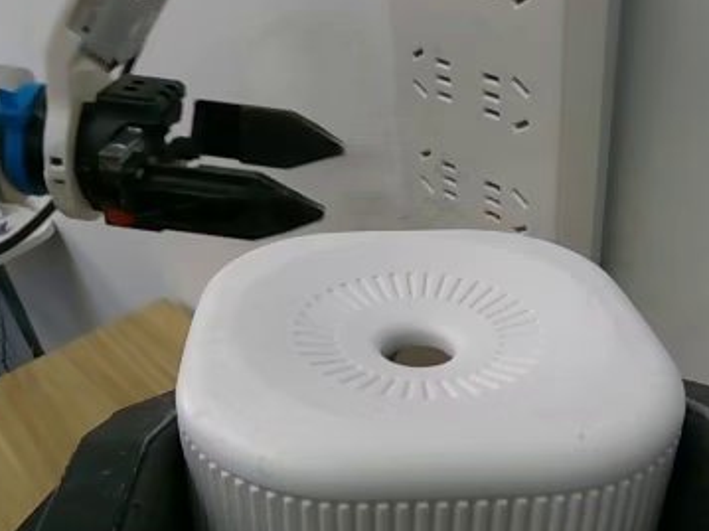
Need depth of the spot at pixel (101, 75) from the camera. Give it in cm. 32.5 centimetres from the camera.
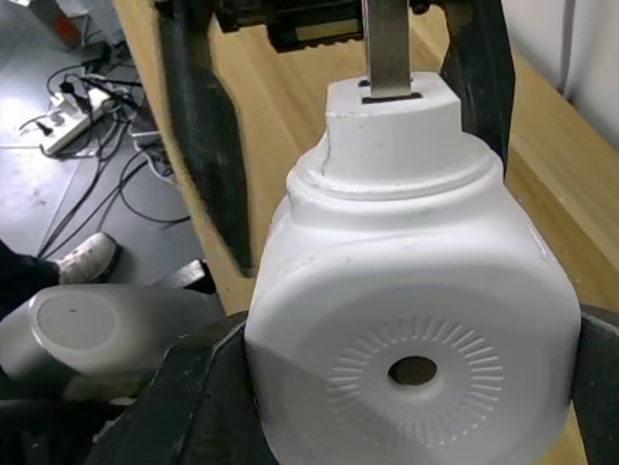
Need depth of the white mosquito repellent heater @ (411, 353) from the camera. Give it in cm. 8.7 centimetres from the camera.
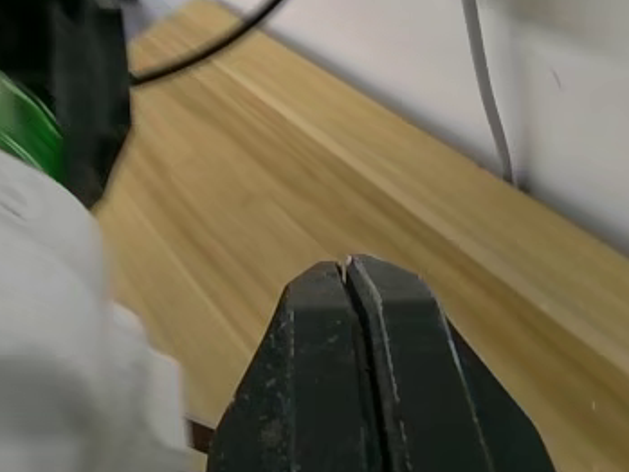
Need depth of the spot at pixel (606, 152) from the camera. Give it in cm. 36.3 centimetres from the camera.
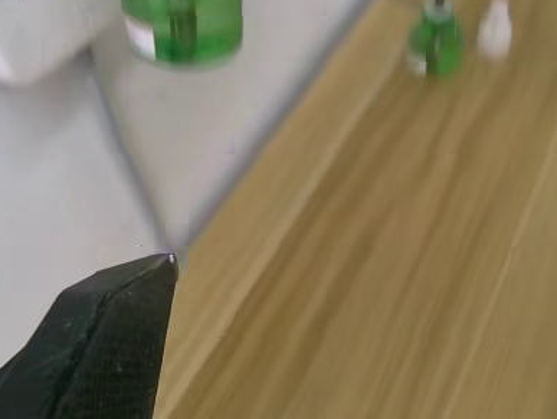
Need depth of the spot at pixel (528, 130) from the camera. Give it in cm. 40.1 centimetres from the camera.
